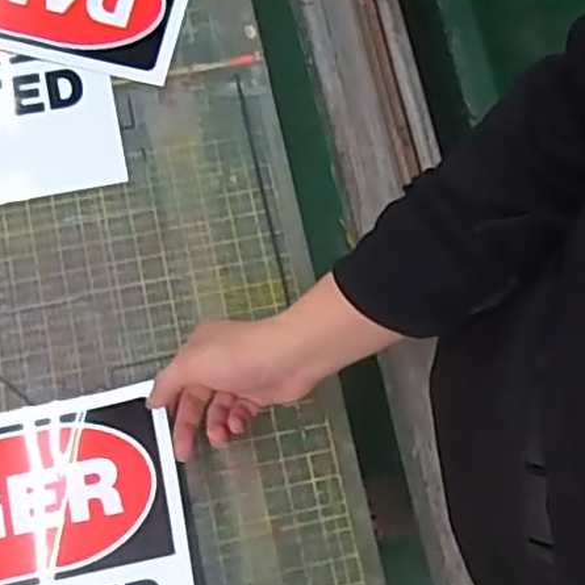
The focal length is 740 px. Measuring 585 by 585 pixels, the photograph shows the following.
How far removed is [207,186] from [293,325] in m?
0.186

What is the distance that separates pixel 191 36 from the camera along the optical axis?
65.3cm

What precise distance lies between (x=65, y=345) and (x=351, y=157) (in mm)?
281

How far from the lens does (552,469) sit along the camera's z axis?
514mm

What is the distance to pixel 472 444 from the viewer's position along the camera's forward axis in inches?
20.86

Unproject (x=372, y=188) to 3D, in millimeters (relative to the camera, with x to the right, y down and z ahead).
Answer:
(65, -84, 618)

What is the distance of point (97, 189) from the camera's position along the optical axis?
24.16 inches

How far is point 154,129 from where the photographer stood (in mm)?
630

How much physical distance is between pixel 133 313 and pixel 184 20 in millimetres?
263

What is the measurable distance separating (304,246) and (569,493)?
27.0cm

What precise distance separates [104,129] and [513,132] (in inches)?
13.89

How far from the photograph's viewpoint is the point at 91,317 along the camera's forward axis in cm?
58.4

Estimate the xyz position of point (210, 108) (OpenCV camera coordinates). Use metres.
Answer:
(-0.070, -0.155, 0.638)

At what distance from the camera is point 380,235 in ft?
1.563

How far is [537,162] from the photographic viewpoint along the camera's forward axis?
1.340ft

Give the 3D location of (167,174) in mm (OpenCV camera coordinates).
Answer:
(-105, -98, 622)

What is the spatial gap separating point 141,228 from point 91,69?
0.149 metres

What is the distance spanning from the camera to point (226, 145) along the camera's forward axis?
0.631m
